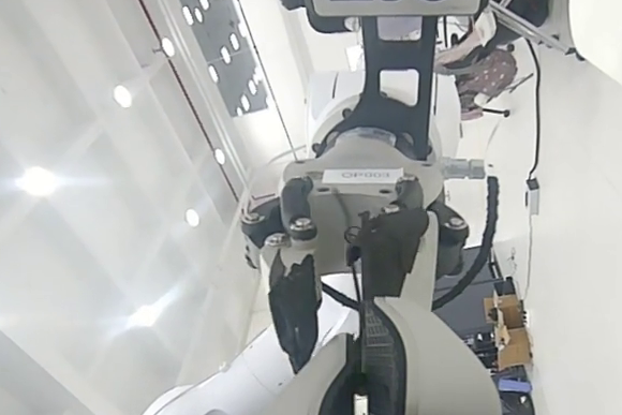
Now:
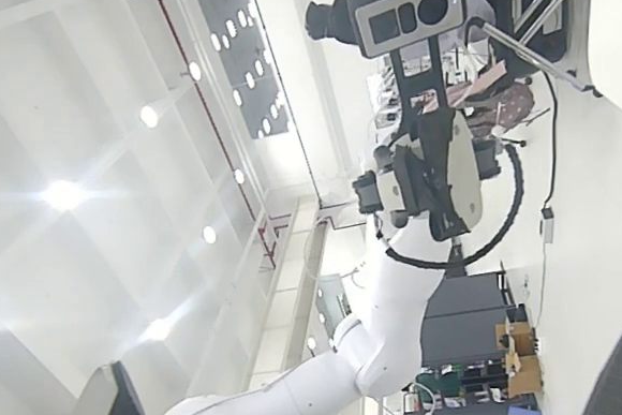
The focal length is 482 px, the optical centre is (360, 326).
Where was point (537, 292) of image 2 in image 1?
[524, 264]
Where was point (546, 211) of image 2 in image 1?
[531, 182]
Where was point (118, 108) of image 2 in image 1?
[90, 89]
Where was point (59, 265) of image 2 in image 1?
[39, 254]
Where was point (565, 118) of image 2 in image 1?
[548, 85]
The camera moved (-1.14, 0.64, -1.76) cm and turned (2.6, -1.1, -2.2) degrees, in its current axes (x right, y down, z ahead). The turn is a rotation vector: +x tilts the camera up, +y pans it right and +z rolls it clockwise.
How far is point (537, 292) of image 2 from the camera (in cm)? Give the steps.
In image 1: (524, 264)
Lens distortion: small
Corrected for the turn = (524, 264) rotated by (-2.6, 1.1, 2.2) degrees = (535, 292)
Disparity in x = 535 − 537 = -2 px, too small to triangulate
Estimated depth ≈ 441.8 cm
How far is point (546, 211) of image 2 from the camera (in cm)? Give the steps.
In image 1: (531, 182)
Lens distortion: small
Corrected for the turn = (531, 182) rotated by (-2.6, 1.1, 2.2) degrees = (544, 211)
Disparity in x = 544 − 546 = -2 px, too small to triangulate
Estimated depth ≈ 359.8 cm
